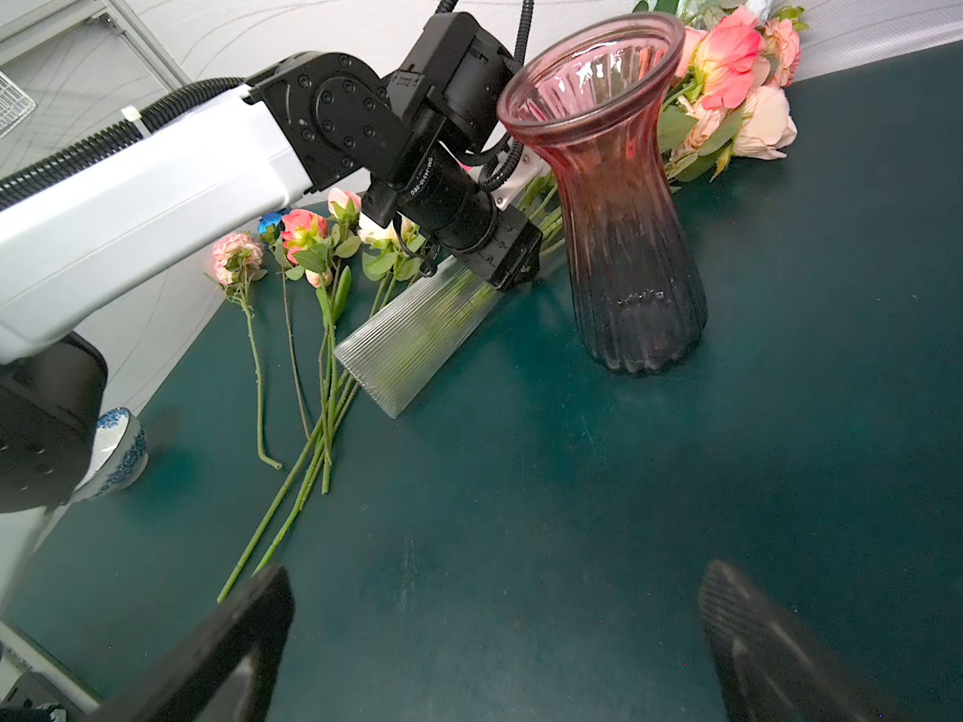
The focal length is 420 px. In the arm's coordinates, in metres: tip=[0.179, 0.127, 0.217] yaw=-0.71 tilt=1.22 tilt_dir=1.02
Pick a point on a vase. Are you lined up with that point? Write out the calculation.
Vase: at (646, 281)
Spot straight below the gripper: (637, 687)
Offset right in the image ~ 0.064 m
Offset up in the image ~ 0.200 m
Image right, in the arm's axes = (cos(yaw), sin(yaw)) = (cos(-0.71), sin(-0.71)) = (0.758, -0.652)
Image up, in the arm's axes = (-sin(yaw), cos(yaw)) = (0.652, 0.758)
Move = offset right * image right + offset up * image up = 0.064 * (0.758, -0.652) + 0.200 * (0.652, 0.758) = (0.179, 0.110) m
New position = tip + move = (0.179, 0.127) + (0.179, 0.110) = (0.358, 0.237) m
Length of the move = sqrt(0.179**2 + 0.110**2) = 0.210 m
Lined up (within 0.02 m)? 0.210 >= 0.02, so no
